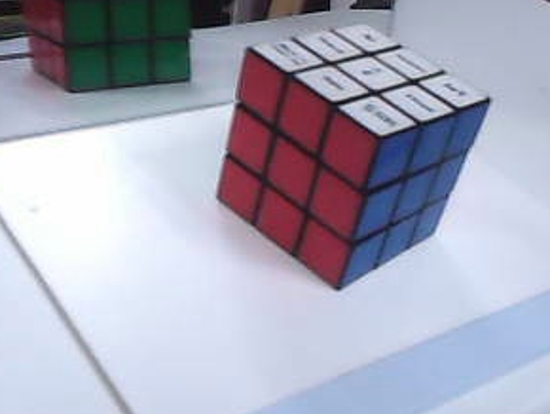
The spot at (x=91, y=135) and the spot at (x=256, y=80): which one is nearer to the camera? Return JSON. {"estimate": "spot at (x=256, y=80)"}
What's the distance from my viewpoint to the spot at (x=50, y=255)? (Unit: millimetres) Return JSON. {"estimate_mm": 253}
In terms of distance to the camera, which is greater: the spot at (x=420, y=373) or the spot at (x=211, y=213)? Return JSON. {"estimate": "spot at (x=211, y=213)"}
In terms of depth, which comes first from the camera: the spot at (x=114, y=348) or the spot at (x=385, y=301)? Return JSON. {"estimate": "spot at (x=114, y=348)"}
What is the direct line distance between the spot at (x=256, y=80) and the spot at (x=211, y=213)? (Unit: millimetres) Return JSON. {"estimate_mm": 49}
